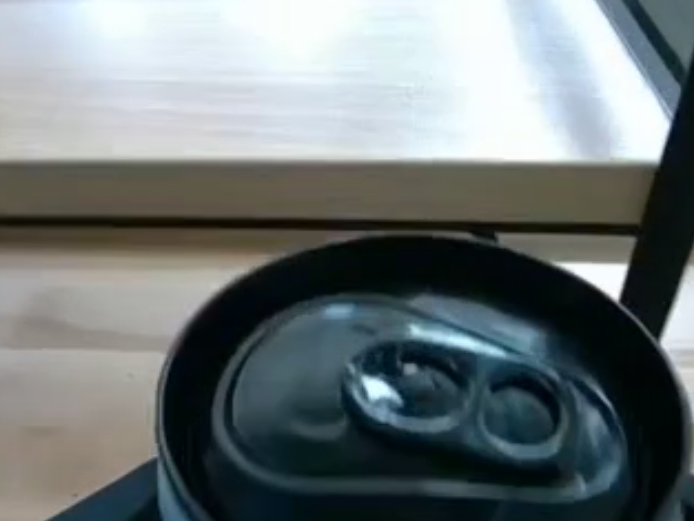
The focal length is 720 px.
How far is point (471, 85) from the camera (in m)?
0.148
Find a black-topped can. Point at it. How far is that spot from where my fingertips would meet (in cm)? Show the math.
Where the fingertips would meet: at (397, 495), depth ≈ 11.0 cm
Black-topped can: at (426, 417), depth ≈ 7.7 cm
Forward = object depth − fingertip depth = 7.7 − 11.0 = -3.3 cm
Right of the fingertips ≈ 0.0 cm
Down from the fingertips ≈ -1.4 cm
Straight-line distance = √(forward² + right² + down²) = √((-3.3)² + 0.0² + (-1.4)²) = 3.6 cm
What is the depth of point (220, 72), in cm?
15.6
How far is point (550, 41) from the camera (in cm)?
16.7
